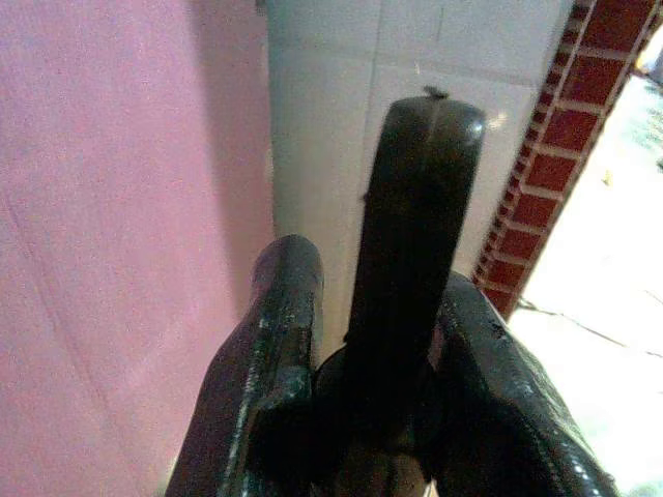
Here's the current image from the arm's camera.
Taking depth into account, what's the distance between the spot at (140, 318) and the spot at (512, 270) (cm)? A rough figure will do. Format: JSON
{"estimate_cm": 46}
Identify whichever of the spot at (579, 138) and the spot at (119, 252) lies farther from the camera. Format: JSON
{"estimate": "spot at (579, 138)"}
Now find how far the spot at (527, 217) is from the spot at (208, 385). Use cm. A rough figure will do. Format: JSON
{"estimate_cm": 52}
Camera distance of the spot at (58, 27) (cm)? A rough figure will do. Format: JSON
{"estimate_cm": 19}
